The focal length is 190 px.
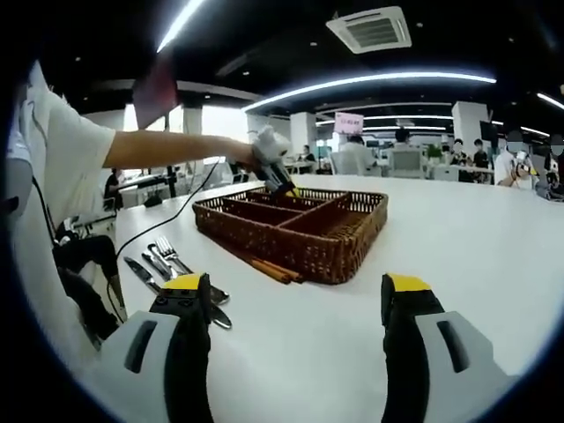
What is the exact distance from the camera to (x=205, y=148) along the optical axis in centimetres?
38.8

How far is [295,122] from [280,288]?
17.905ft

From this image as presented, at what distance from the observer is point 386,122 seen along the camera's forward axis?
4.12 metres

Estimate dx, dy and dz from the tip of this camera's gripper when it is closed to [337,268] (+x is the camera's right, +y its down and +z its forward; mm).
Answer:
(36, 18, 50)

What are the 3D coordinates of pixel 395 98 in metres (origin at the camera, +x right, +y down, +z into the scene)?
(2.386, -2.261, 3.373)

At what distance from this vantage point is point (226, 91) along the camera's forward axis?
3591 mm

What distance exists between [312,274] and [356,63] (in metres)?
3.48

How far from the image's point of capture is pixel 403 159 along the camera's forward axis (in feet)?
6.62

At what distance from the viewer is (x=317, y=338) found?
0.371 ft

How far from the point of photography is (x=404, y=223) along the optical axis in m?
0.34

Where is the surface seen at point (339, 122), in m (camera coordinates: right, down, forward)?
(0.736, -1.121, 2.622)

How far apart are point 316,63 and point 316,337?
3.55 m

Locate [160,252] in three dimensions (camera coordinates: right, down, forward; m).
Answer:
(-0.217, 0.093, 0.246)

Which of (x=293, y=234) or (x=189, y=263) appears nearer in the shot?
(x=293, y=234)

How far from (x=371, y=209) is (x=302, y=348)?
338 millimetres

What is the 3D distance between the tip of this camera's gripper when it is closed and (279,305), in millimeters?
60

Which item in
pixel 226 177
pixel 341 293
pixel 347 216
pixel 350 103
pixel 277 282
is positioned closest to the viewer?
pixel 341 293

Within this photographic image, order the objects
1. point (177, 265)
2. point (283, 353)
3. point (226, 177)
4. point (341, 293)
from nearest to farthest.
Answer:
point (283, 353) → point (341, 293) → point (177, 265) → point (226, 177)

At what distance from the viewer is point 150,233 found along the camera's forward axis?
32.3cm

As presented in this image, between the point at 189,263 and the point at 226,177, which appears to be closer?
the point at 189,263

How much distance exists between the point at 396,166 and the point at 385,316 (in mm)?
2435

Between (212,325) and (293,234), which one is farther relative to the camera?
(293,234)

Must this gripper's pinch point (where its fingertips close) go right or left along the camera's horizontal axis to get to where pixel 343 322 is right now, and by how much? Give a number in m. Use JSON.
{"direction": "right", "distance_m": 0.033}

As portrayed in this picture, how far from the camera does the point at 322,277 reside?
187mm

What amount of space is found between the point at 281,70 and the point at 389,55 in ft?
6.62

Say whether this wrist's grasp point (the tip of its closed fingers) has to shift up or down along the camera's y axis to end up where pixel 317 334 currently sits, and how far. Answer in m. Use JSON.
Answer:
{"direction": "down", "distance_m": 0.054}

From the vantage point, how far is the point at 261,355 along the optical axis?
98mm
